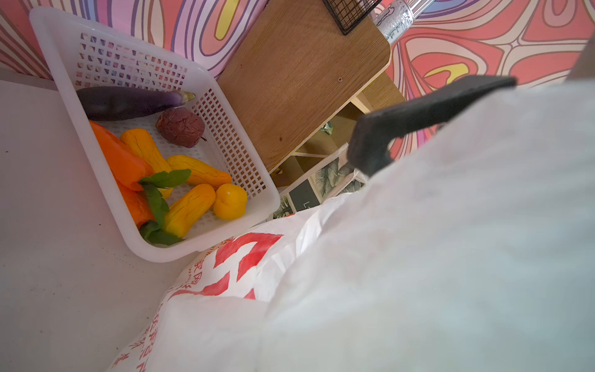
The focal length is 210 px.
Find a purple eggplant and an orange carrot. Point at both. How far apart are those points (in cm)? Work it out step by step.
Purple eggplant: pixel (110, 104), depth ≈ 32.8 cm
Orange carrot: pixel (129, 167), depth ≈ 27.9 cm
Offset across the image ≈ 12.0 cm
Depth offset = 32.8 − 27.9 = 4.9 cm
Straight-line distance = √(offset across the image² + depth offset²) = √(12.0² + 4.9²) = 13.0 cm
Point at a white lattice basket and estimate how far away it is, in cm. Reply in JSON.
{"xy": [94, 56], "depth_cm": 32.6}
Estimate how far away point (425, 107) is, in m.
0.075
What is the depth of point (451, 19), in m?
0.613
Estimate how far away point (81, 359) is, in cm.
21.4
